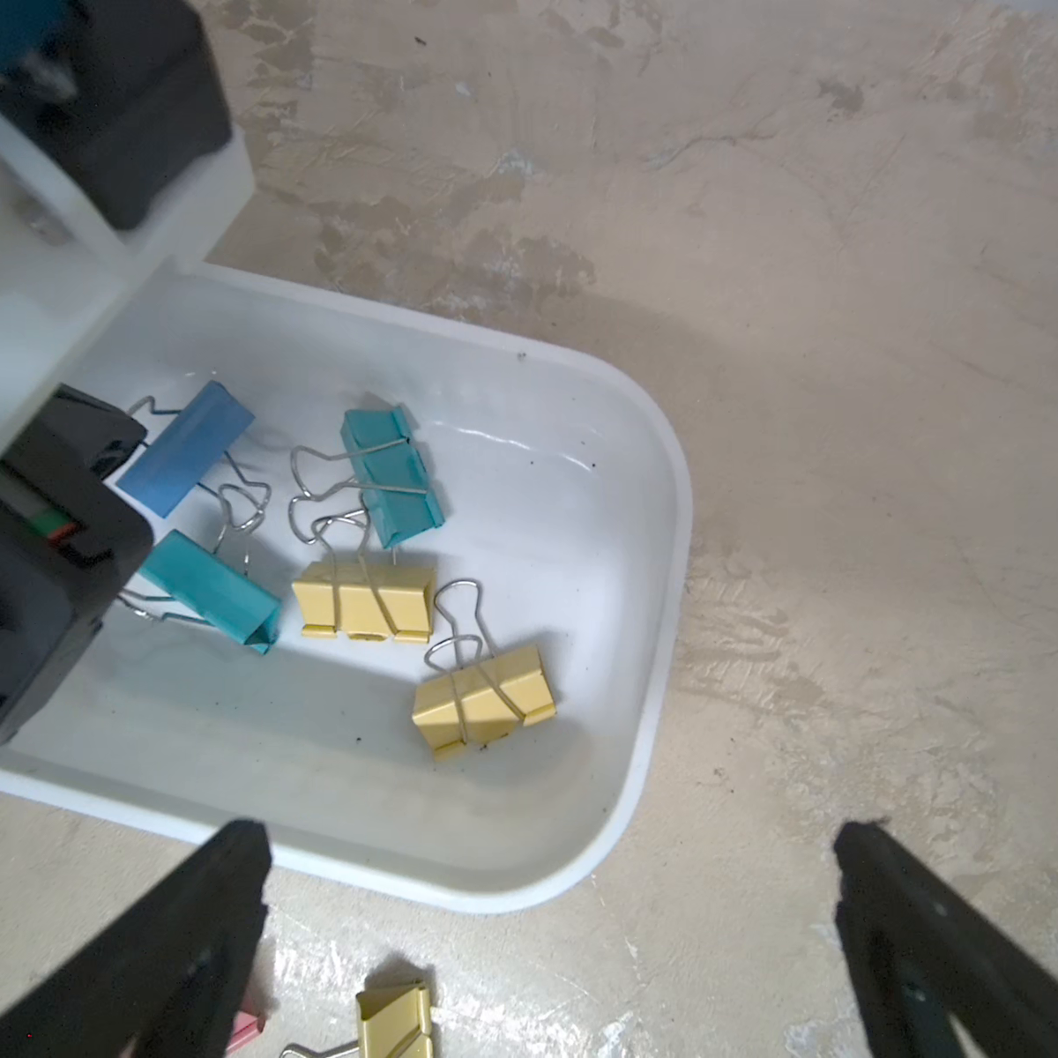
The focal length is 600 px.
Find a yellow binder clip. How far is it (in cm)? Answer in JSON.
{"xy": [371, 600], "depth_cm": 23.5}
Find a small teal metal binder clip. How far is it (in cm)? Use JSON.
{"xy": [389, 472], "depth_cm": 24.5}
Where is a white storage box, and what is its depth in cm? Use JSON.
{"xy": [189, 733], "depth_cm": 23.8}
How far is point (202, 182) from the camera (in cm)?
11.7
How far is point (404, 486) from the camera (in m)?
0.24
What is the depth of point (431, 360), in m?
0.22
